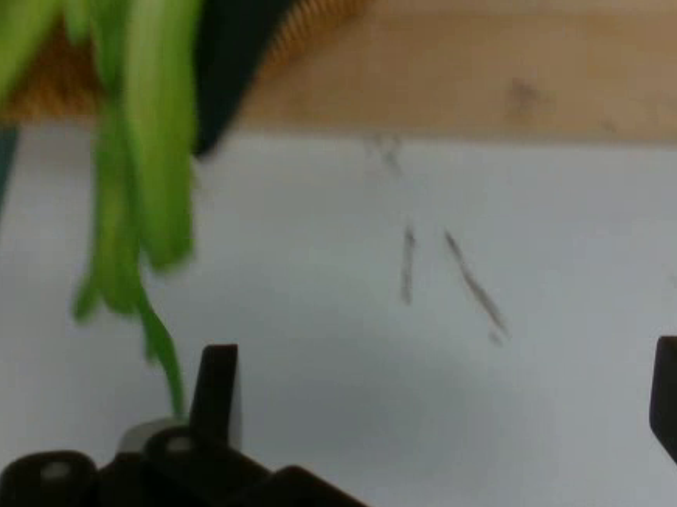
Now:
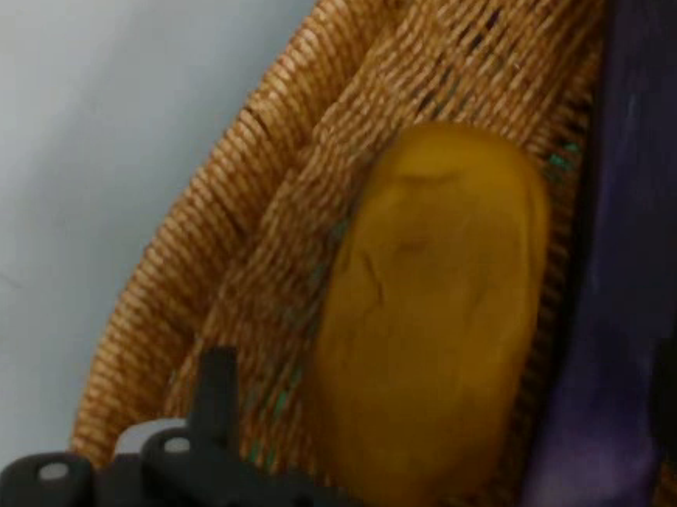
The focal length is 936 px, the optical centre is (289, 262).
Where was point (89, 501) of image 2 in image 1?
on the gripper
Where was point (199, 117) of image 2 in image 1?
out of view
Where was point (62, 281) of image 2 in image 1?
out of view
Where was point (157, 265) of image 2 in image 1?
out of view
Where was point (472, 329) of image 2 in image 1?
out of view
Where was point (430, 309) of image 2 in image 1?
out of view
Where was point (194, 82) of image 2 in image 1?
out of view
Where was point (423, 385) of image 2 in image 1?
out of view
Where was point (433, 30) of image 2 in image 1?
out of view
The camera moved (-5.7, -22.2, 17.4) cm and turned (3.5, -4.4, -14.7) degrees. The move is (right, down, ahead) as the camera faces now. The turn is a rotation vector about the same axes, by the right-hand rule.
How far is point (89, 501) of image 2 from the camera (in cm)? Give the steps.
Match in image 1: it moves with the camera, so can't triangulate
Estimated depth ≈ 12.7 cm
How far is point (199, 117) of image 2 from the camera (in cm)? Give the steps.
Match in image 1: out of view, so can't triangulate
Estimated depth ≈ 28.0 cm
